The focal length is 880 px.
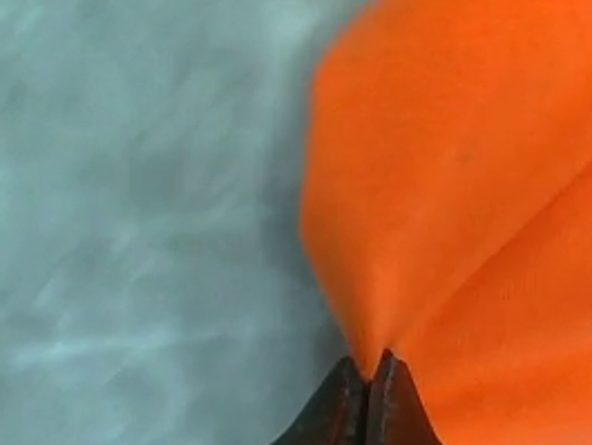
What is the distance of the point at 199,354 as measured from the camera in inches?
6.65

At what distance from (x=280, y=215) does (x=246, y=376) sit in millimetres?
35

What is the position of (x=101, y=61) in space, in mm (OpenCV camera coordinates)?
(-30, -25, 143)

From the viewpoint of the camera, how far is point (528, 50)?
0.453 ft

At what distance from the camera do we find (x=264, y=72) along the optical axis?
0.145 metres

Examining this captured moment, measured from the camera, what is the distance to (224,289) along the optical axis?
16.3cm

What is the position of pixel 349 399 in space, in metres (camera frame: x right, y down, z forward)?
(0.007, 0.024, 0.120)

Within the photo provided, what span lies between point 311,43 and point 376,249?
0.115 ft

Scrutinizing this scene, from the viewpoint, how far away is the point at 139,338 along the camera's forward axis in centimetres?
16.6

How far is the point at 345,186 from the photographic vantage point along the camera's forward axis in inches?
5.80

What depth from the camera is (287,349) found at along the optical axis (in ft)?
0.557

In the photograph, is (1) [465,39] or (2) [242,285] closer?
(1) [465,39]

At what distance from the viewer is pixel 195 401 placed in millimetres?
174

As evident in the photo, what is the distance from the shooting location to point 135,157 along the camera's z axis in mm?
150

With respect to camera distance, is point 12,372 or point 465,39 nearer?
point 465,39

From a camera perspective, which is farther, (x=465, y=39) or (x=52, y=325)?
(x=52, y=325)

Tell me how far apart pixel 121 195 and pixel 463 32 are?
0.206 ft

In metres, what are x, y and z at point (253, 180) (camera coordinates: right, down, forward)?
(-0.007, -0.007, 0.153)

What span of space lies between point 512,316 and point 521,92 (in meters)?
0.046

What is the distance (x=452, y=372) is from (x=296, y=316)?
3.3 cm

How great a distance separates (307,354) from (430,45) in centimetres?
6.5
